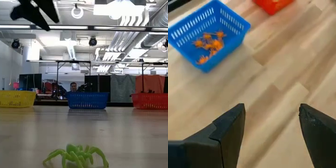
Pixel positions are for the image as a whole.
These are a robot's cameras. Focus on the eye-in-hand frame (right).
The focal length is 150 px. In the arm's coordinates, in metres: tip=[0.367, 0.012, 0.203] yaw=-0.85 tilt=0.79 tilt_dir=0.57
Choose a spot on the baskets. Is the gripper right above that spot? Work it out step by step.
Baskets: pixel (208, 44)
Going straight down, the gripper lands at: (249, 139)
Error right in the image: about -0.105 m
Error up in the image: about 0.214 m
Image right, in the arm's axes = (cos(yaw), sin(yaw)) = (cos(-0.85), sin(-0.85)) = (0.660, -0.751)
Image up, in the arm's axes = (-sin(yaw), cos(yaw)) = (0.751, 0.660)
Move = error right * image right + error up * image up = -0.105 * (0.660, -0.751) + 0.214 * (0.751, 0.660) = (0.091, 0.220) m
New position = tip + move = (0.367, 0.012) + (0.091, 0.220) = (0.458, 0.232) m
Length of the move = sqrt(0.091^2 + 0.220^2) = 0.238 m
Lined up (within 0.02 m)? 0.238 >= 0.02, so no
